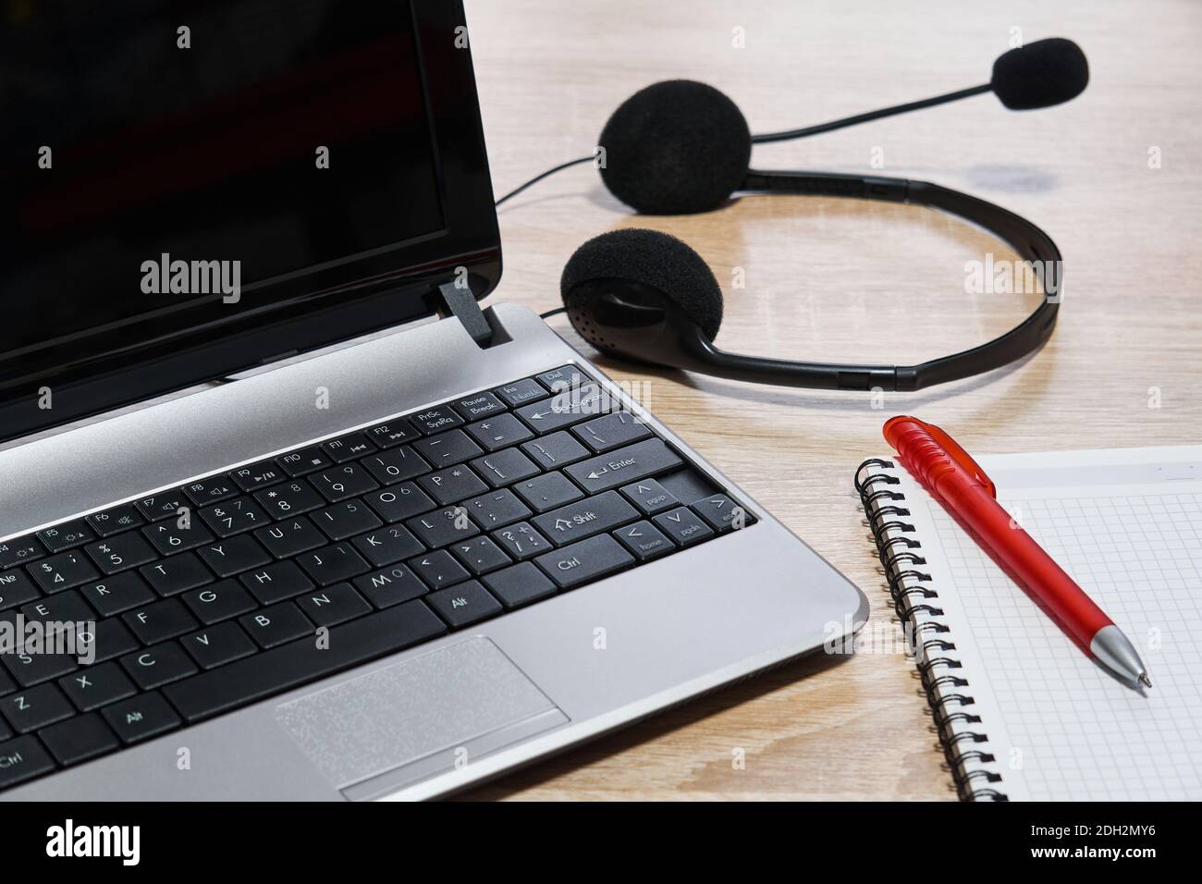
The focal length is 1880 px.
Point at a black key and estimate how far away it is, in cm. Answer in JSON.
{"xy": [304, 662], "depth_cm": 48.1}
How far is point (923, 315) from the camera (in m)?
0.665
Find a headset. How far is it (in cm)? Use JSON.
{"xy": [714, 167], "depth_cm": 73.7}
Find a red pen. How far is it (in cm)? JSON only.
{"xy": [1009, 540], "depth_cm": 52.4}
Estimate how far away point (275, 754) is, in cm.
46.1
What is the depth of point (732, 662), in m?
0.485
